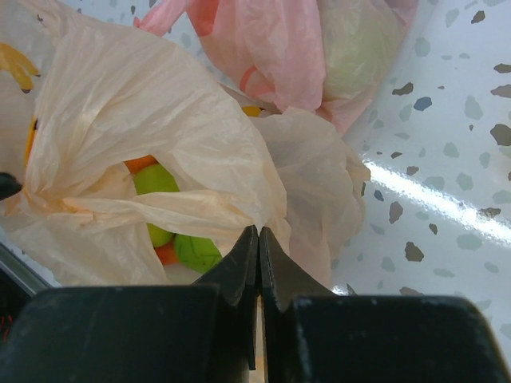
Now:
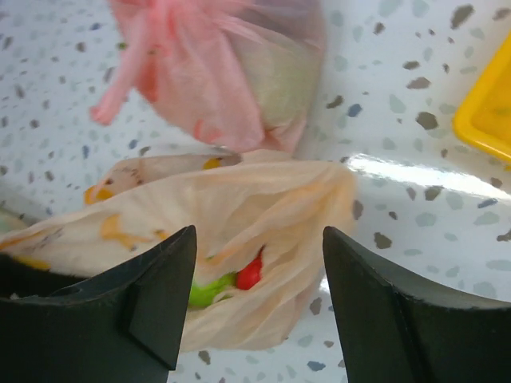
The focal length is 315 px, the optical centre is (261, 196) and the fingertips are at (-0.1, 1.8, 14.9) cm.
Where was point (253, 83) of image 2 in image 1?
[328, 39]
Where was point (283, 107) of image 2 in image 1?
[353, 75]
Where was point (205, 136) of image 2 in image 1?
[253, 88]
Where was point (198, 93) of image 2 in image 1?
[262, 34]
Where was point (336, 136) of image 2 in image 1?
[394, 127]
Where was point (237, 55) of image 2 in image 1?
[319, 1]
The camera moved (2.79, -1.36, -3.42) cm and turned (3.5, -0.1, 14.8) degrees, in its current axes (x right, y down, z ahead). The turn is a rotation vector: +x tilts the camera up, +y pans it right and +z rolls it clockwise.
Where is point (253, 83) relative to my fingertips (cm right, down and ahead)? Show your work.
Same point in image 1: (328, 39)
Lens distortion: small
Without the rotation = (328, 39) rotated by (-3.5, 0.1, -14.8) degrees = (288, 51)
Disparity in x = 288 − 253 = 35 px
Pixels from centre = 288 − 261 = 27 px
Depth = (focal length × move right − pixels from centre × move ahead) / disparity = (315 × 2.79 − 27 × (-3.42)) / 35 = (878.85 − (-92.34)) / 35 = 971.19 / 35 = 27.7 cm
Right of the camera = (x − centre x) × depth / focal length = (253 − 261) × 27.7 / 315 = -0.7 cm
Down from the camera = (y − centre y) × depth / focal length = (83 − 196) × 27.7 / 315 = -9.9 cm
From the fingertips = (right, down, depth) − fingertips = (-0.7, -9.9, 27.7) − (-0.1, 1.8, 14.9) = (-0.6, -11.7, 12.8) cm
Would the fingertips close on that exact spot? no
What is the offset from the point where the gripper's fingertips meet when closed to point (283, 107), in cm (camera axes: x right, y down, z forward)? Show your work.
Same point in image 1: (353, 75)
Lens distortion: small
Without the rotation = (353, 75) rotated by (-3.5, 0.1, -14.8) degrees = (321, 77)
Disparity in x = 321 − 283 = 38 px
Pixels from centre = 321 − 261 = 60 px
Depth = (focal length × move right − pixels from centre × move ahead) / disparity = (315 × 2.79 − 60 × (-3.42)) / 38 = (878.85 − (-205.2)) / 38 = 1084.05 / 38 = 28.5 cm
Right of the camera = (x − centre x) × depth / focal length = (283 − 261) × 28.5 / 315 = 2.0 cm
Down from the camera = (y − centre y) × depth / focal length = (107 − 196) × 28.5 / 315 = -8.1 cm
From the fingertips = (right, down, depth) − fingertips = (2.0, -8.1, 28.5) − (-0.1, 1.8, 14.9) = (2.1, -9.9, 13.6) cm
Would the fingertips close on that exact spot? no
